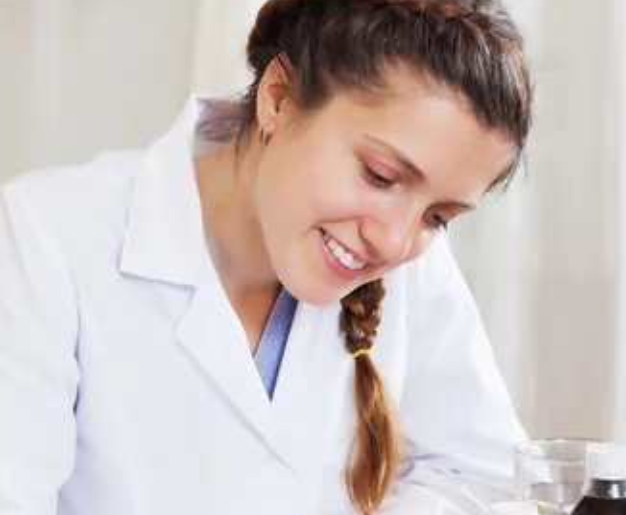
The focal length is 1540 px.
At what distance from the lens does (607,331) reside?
270 centimetres

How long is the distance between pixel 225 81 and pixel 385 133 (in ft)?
4.83

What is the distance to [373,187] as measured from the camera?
151cm

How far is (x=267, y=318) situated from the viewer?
1.68 meters

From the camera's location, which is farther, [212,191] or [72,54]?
[72,54]

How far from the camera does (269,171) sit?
1580 millimetres

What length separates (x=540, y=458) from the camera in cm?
138

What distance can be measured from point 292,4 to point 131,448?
0.49m

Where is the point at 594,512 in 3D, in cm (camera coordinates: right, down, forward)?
(21, 19, 115)

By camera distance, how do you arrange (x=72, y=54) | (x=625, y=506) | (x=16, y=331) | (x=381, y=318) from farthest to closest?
1. (x=72, y=54)
2. (x=381, y=318)
3. (x=16, y=331)
4. (x=625, y=506)

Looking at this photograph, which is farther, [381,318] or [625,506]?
[381,318]

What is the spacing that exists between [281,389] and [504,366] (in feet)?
3.96

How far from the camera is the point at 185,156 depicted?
1641 millimetres

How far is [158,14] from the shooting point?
10.1ft

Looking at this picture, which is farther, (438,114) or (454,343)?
(454,343)

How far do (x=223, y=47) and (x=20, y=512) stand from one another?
5.43 ft

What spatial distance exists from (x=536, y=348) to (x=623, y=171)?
1.17 feet

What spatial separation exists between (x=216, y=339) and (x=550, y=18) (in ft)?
4.37

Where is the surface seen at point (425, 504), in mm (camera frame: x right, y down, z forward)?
(116, 255, 1588)

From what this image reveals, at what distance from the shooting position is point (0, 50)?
323 cm

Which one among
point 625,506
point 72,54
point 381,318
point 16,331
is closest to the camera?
point 625,506

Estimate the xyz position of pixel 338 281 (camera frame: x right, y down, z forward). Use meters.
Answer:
(0.03, 0.02, 1.56)

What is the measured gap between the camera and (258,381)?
1.60 metres
